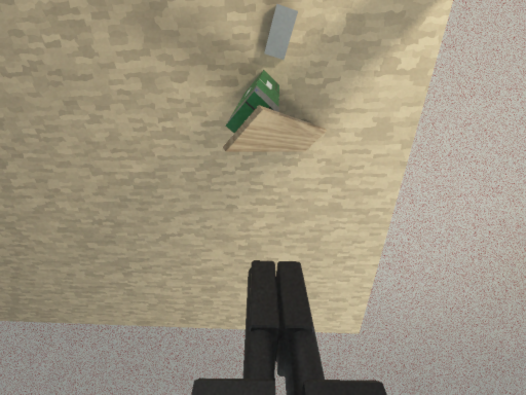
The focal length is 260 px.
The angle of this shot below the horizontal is 57°.
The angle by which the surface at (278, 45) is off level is 0°.
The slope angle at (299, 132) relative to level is 58°.
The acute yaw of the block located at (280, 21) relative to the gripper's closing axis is 77°.
